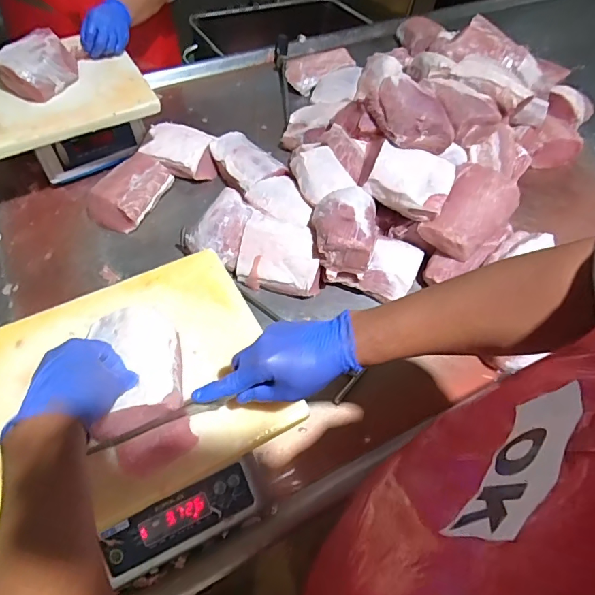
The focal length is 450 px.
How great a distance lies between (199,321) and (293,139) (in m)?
0.58

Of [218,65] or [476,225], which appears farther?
[218,65]

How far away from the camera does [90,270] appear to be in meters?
0.83

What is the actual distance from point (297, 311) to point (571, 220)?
0.64m

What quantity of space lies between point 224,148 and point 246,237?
0.922 ft

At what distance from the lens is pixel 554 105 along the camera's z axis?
105.7 cm

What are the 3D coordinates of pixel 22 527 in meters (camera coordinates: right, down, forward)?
(-0.171, 0.142, 0.274)

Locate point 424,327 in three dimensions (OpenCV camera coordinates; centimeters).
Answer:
(12.3, 2.8, 44.1)

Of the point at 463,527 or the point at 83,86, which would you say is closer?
the point at 463,527

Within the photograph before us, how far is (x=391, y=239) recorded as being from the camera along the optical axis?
84.4 cm

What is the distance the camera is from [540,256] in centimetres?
41.6

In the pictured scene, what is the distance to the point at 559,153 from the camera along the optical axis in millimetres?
1037

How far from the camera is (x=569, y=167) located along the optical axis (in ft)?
3.50

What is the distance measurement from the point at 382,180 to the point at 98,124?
540 millimetres

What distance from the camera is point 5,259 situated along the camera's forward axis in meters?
0.81

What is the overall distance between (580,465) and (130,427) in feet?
1.42

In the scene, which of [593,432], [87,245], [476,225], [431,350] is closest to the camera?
[593,432]

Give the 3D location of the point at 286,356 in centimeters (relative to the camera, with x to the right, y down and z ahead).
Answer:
(-1.2, 6.1, 46.9)

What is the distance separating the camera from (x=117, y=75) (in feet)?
2.89

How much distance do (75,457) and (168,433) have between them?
0.583 feet

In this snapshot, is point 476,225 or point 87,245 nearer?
point 476,225

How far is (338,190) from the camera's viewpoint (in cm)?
84.8

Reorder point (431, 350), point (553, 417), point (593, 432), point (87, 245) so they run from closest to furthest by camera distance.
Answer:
point (593, 432) < point (553, 417) < point (431, 350) < point (87, 245)
